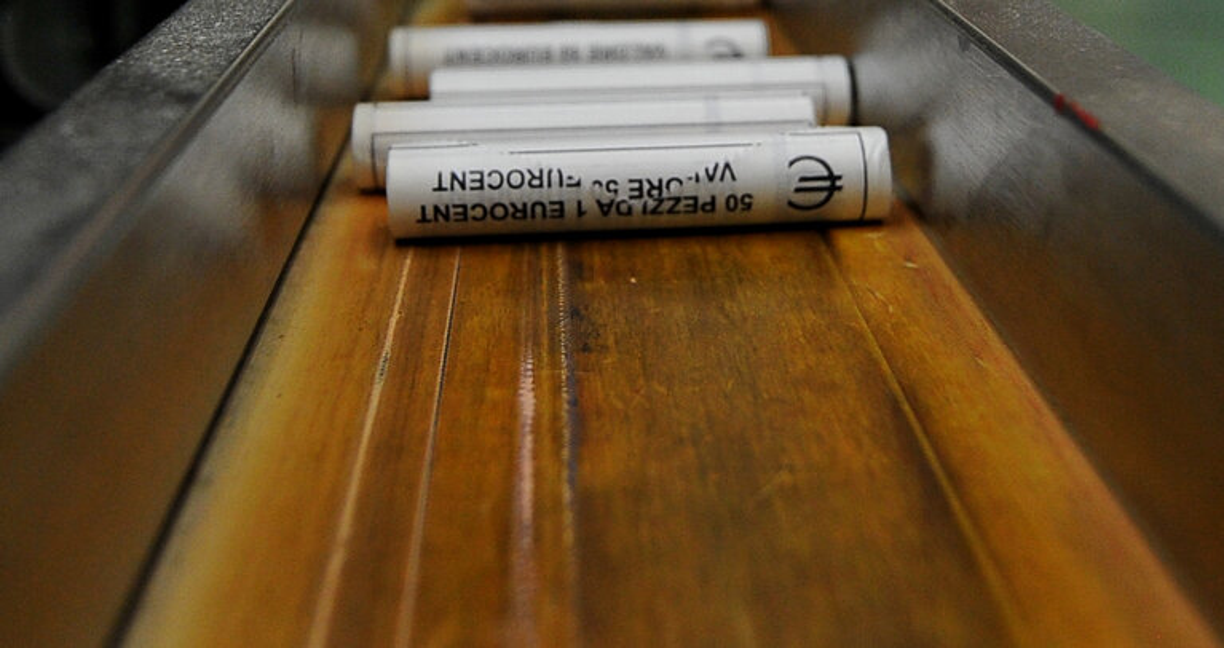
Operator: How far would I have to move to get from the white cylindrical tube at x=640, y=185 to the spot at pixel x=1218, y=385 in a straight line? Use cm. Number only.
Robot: 10.1
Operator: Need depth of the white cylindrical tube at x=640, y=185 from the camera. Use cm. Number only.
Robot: 23.2
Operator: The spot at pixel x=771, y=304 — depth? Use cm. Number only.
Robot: 21.8
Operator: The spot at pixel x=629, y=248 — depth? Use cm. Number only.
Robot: 23.4
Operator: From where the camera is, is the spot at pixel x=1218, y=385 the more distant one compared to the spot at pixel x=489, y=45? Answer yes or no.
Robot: no
